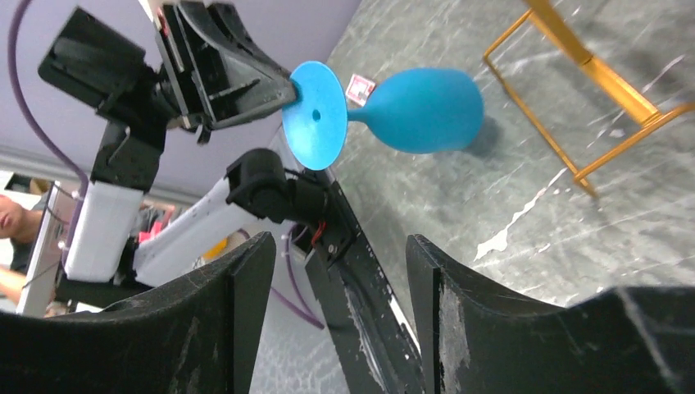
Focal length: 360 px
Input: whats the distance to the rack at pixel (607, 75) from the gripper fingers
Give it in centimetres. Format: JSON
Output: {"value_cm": 22.0}
